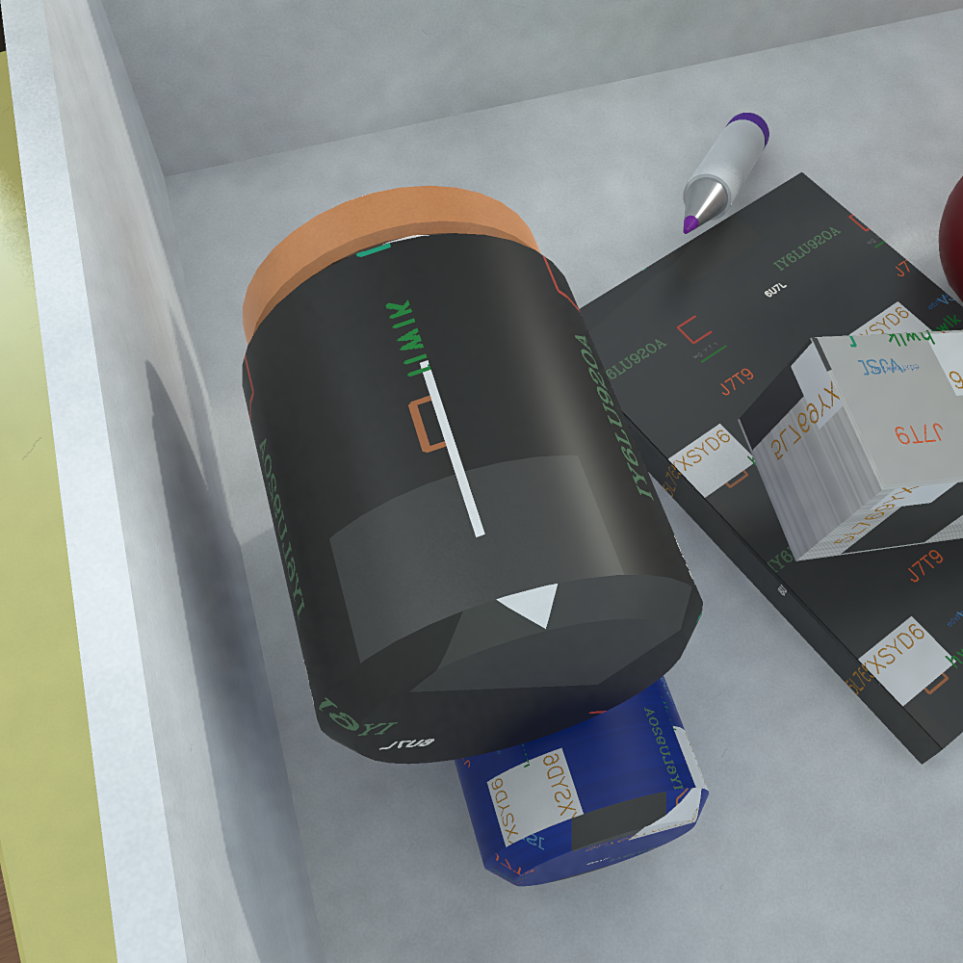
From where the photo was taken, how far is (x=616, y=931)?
299 millimetres

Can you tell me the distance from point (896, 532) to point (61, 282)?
0.217 meters

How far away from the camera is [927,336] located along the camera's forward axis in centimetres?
29.1

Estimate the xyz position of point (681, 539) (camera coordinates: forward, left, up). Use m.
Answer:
(0.356, -0.065, -0.019)

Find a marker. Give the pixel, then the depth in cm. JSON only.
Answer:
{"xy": [724, 169], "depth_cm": 38.6}

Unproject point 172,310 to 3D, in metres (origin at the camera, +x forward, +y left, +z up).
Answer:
(0.335, 0.095, 0.053)

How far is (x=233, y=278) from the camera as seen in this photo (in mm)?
408

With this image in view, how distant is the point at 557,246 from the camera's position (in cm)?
41.6

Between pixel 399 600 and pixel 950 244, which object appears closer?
pixel 399 600

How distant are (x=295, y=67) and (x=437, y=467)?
260 millimetres

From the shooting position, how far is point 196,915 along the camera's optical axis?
15.5 cm

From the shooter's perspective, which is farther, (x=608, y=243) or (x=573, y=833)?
(x=608, y=243)

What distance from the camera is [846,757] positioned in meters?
0.322

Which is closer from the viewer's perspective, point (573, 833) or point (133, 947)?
point (133, 947)

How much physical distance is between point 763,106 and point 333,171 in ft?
0.589

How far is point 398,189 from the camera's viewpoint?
0.243m

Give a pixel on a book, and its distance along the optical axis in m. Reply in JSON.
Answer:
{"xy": [690, 439], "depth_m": 0.356}

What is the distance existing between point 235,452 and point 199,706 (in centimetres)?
18.1

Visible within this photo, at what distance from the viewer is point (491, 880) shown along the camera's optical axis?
30.5 centimetres
